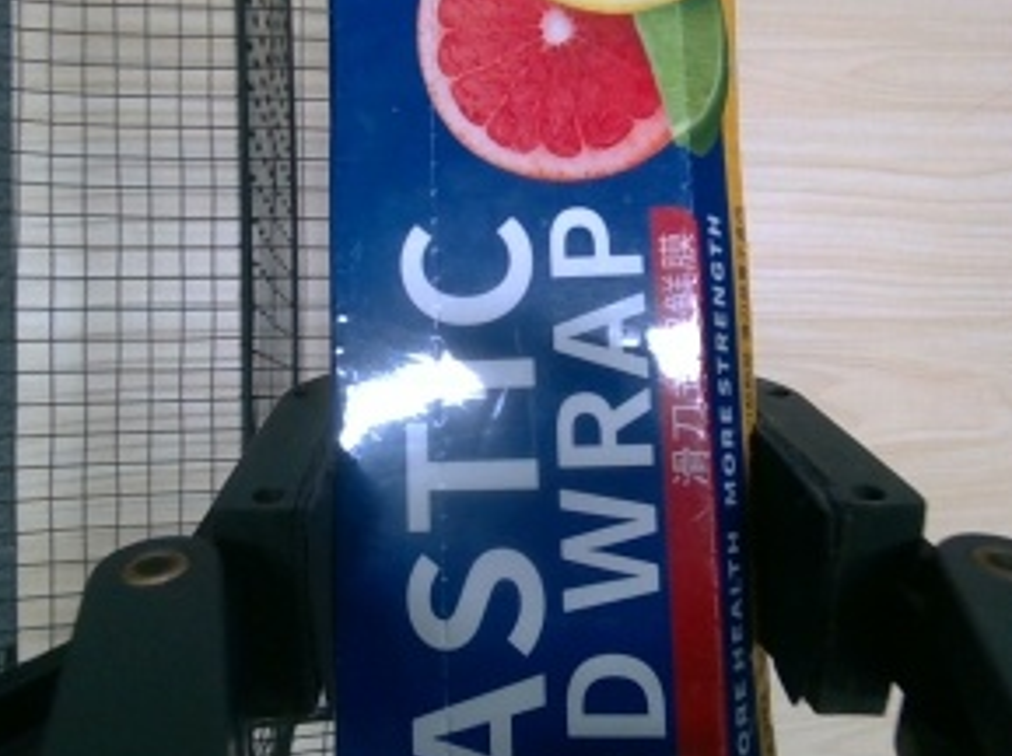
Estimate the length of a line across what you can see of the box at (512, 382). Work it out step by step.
Physical size ≈ 4.4 cm
Opposite edges: (332, 388), (738, 375)
Size in pixels = √((738 − 332)² + (388 − 375)²) = 406 px
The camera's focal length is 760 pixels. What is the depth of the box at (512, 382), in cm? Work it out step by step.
Depth = focal length × physical size / size in pixels = 760 × 4.4 / 406 = 8.2 cm
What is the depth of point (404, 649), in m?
0.08
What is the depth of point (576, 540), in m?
0.08
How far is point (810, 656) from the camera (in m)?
0.08
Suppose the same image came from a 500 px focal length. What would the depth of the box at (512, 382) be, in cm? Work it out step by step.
Depth = focal length × physical size / size in pixels = 500 × 4.4 / 406 = 5.4 cm
